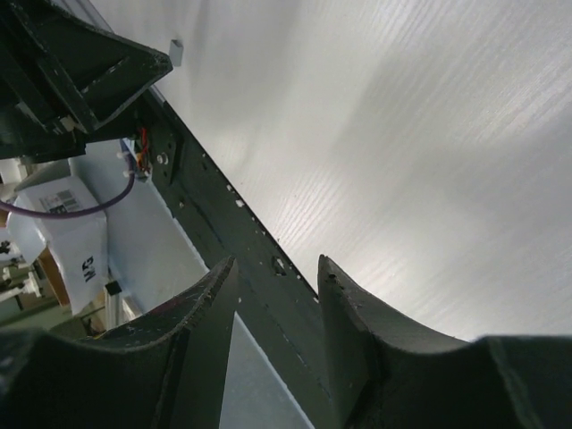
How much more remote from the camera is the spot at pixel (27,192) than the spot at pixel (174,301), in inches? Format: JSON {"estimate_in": 20.5}
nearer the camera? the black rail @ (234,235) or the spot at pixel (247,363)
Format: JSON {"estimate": "black rail @ (234,235)"}
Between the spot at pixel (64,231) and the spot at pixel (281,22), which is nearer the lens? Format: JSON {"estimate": "spot at pixel (281,22)"}
